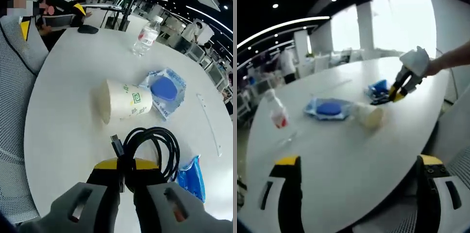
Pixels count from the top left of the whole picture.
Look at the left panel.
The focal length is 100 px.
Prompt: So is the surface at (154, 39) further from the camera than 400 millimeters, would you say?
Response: no

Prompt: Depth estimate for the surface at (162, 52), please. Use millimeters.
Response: 426 millimeters

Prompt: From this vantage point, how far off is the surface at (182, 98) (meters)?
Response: 0.259 meters

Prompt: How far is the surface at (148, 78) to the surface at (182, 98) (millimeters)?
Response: 119 millimeters

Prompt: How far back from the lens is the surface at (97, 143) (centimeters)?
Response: 16.3 centimeters

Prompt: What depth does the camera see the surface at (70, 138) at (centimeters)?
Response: 15.5 centimeters

